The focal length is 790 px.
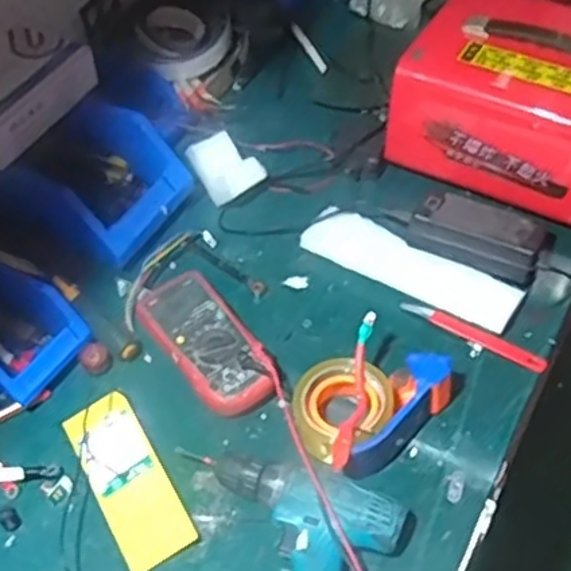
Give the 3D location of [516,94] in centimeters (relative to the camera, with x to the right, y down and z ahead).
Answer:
(26.3, -21.4, 93.5)

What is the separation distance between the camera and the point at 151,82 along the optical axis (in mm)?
1087

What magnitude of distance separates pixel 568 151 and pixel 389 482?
44.2cm

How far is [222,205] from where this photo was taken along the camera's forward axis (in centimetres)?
102.3

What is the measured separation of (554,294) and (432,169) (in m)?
0.218

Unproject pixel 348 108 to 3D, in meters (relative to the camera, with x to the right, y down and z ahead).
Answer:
(0.087, -0.244, 1.144)

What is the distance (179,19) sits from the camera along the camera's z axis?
115.1cm

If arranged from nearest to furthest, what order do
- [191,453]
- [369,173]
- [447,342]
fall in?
[191,453], [447,342], [369,173]

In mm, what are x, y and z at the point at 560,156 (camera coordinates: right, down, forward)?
(319, -147, 945)

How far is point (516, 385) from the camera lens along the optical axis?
84.1 cm

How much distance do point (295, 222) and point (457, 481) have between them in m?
0.394

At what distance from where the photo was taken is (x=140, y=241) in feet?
3.148

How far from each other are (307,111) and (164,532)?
2.090 feet

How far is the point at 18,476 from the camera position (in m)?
0.777

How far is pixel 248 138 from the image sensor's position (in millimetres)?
1115

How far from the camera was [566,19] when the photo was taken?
97.8cm

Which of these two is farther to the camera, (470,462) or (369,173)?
(369,173)

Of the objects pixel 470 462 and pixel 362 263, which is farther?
pixel 362 263

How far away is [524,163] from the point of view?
0.943m

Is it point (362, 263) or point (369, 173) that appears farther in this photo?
point (369, 173)

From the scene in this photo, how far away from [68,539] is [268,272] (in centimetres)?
39.2

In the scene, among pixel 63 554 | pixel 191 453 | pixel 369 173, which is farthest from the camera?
pixel 369 173

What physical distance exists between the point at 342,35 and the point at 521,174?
1.435ft
